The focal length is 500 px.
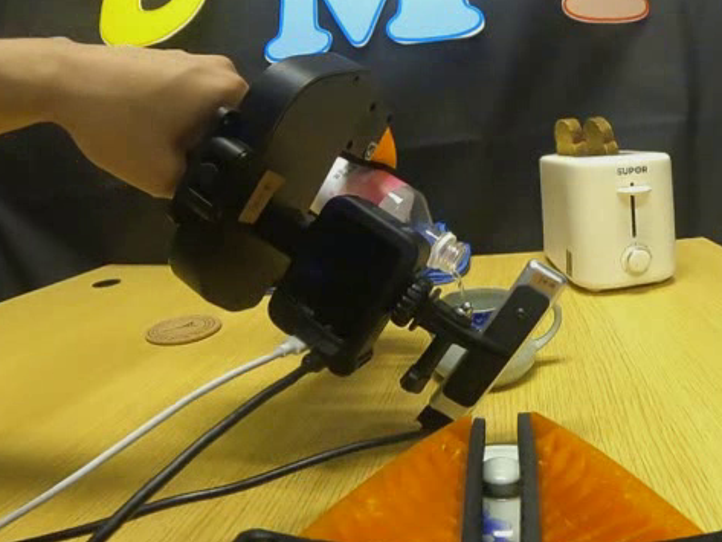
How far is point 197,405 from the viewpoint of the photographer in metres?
0.34

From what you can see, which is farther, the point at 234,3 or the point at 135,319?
the point at 234,3

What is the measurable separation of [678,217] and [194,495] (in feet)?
2.55

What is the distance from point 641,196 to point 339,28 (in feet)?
1.76

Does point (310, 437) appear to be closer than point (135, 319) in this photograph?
Yes

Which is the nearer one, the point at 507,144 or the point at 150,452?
the point at 150,452

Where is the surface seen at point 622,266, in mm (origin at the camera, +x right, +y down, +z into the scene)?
(279, 0, 470)

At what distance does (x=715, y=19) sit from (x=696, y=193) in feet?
1.15

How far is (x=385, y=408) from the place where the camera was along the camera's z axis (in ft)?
1.07

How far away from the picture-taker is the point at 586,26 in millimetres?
602

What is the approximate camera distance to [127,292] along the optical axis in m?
0.74

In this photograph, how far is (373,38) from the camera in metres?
0.67

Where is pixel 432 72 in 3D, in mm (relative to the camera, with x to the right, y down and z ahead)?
(97, -338, 672)

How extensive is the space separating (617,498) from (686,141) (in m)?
0.76

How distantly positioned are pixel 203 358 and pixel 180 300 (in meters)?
0.24

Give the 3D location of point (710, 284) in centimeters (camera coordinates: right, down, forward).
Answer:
(37.6, 2.9, 43.3)

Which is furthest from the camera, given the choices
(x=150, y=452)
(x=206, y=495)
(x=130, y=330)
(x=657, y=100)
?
(x=657, y=100)

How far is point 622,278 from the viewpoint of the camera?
0.47m

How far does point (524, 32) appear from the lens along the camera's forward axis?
62.6cm

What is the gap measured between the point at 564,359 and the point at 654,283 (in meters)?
0.22

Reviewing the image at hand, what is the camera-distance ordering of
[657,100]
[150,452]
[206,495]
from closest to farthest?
[206,495] → [150,452] → [657,100]

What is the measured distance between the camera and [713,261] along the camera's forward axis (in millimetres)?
509

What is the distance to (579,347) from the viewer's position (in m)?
0.37
